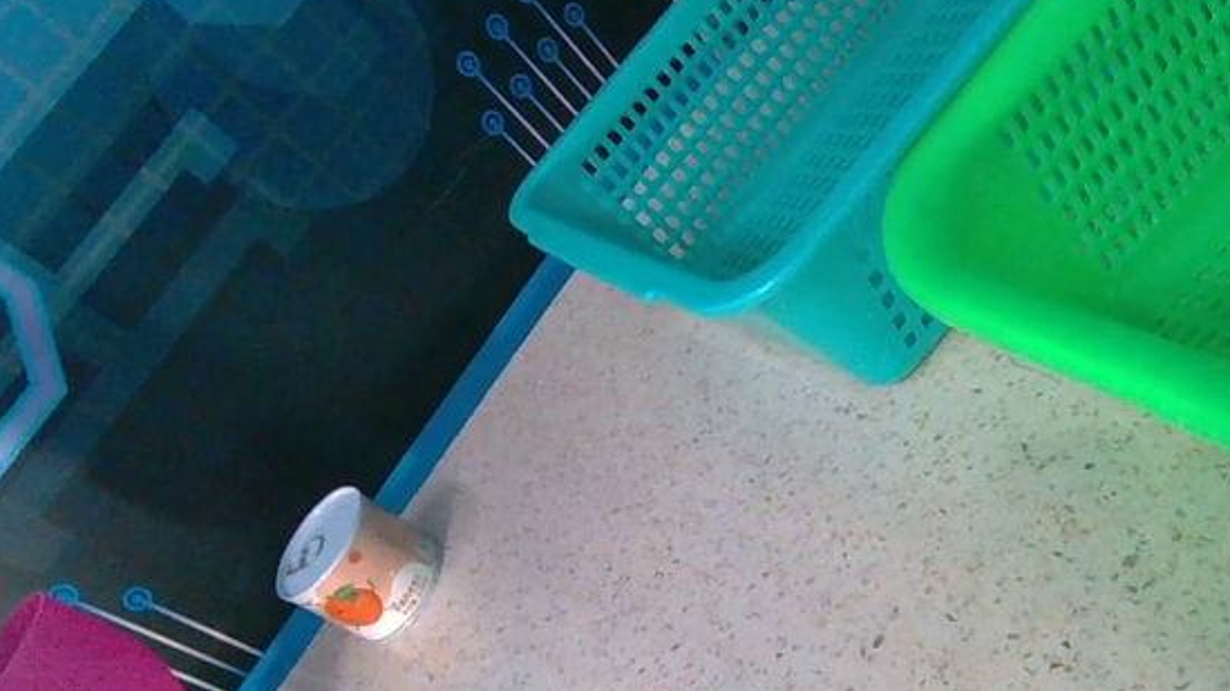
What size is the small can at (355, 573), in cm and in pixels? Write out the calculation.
Physical size ≈ 6.9 cm
Edges: (326, 619), (393, 516)
Size in the image = √((393 - 326)² + (619 - 516)²) = 123 px
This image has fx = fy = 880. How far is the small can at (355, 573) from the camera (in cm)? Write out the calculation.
Depth = focal length × physical size / size in the image = 880 × 6.9 / 123 = 49.4 cm
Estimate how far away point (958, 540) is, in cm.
30.8
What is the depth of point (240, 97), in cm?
56.4
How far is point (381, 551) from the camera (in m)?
0.50
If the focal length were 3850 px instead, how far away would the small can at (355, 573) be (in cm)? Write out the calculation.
Depth = focal length × physical size / size in the image = 3850 × 6.9 / 123 = 216.0 cm
